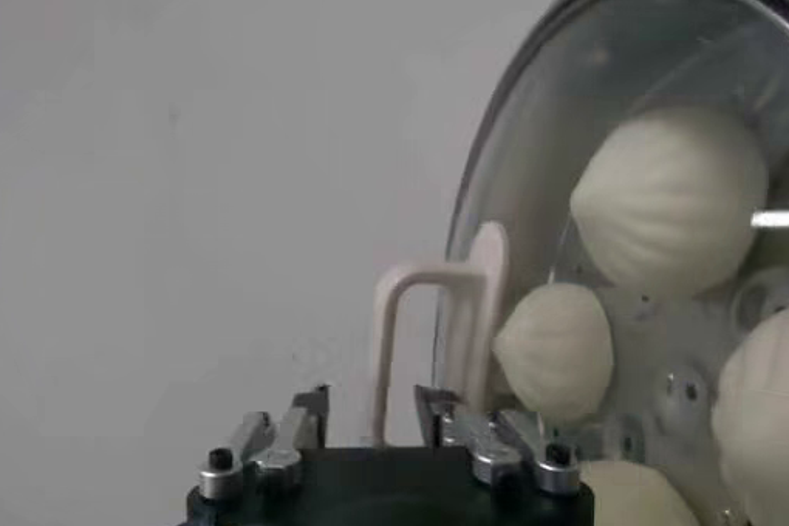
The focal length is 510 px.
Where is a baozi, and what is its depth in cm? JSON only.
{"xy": [667, 200], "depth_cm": 19.7}
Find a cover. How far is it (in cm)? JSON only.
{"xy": [621, 68], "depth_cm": 23.3}
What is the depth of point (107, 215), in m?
0.505
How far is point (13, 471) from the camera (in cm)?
51.4
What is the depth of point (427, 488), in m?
0.151
